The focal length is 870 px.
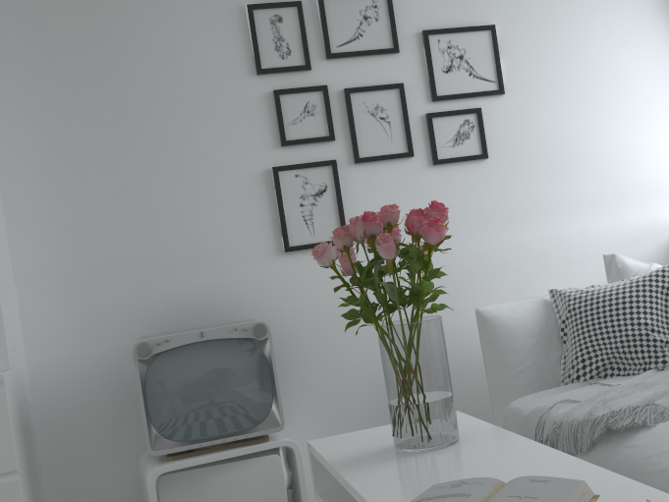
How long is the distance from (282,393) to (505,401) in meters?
0.78

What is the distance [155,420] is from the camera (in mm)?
2645

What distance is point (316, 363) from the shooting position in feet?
10.2

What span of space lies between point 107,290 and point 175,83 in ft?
2.45

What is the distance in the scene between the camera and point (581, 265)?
3.34 m

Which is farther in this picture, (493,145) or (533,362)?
(493,145)

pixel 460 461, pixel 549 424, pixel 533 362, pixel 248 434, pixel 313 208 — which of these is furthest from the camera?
pixel 313 208

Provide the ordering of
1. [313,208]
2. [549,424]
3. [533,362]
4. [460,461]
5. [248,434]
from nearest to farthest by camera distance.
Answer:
1. [460,461]
2. [549,424]
3. [248,434]
4. [533,362]
5. [313,208]

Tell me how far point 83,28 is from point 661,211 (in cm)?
227

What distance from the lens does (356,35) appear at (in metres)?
3.20

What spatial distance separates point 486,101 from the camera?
3.29m

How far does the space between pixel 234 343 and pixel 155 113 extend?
89 cm

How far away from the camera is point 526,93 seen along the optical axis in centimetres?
333

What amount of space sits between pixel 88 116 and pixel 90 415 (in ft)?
3.30

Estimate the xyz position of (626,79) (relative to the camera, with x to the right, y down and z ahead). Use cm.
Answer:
(116, -68, 342)

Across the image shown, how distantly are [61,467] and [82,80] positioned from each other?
4.26 ft

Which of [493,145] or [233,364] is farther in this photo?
[493,145]

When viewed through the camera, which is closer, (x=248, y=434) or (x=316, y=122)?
(x=248, y=434)

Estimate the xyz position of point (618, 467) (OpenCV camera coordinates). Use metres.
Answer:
(0.71, 0.54, 2.14)

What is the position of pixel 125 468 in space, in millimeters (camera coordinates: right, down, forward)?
(-704, 733, 2977)

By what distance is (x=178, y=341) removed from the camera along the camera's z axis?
2.65 meters

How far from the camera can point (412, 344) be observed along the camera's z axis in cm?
205

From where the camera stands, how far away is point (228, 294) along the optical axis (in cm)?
307
